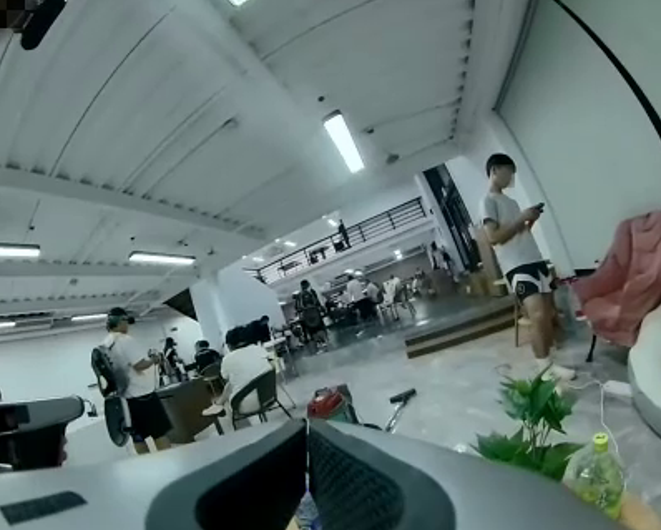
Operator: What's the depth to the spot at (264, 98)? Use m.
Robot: 1.93
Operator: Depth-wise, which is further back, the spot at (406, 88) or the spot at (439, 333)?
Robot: spot at (439, 333)
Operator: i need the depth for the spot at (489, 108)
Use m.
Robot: 2.55
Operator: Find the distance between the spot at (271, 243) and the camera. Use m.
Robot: 4.77
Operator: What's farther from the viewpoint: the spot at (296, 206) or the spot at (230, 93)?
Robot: spot at (296, 206)
